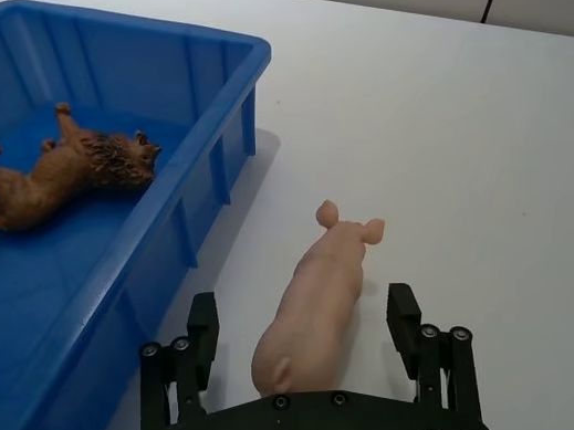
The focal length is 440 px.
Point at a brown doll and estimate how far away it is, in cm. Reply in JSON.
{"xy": [54, 176], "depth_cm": 23.6}
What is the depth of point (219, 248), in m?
0.245
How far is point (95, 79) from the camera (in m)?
0.295
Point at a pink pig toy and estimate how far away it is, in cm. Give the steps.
Pixel: (319, 289)
Edges: (283, 294), (353, 317)
Apparent size = √((353 − 283)² + (317 − 294)²) = 74 px
Real size ≈ 3.0 cm
Distance = focal length × real size ÷ apparent size = 440 × 3.0 ÷ 74 = 17.8 cm
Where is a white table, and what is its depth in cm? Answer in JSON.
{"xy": [513, 147], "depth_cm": 32.1}
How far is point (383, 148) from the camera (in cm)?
31.4
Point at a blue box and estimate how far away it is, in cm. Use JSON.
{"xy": [126, 18], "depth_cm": 26.5}
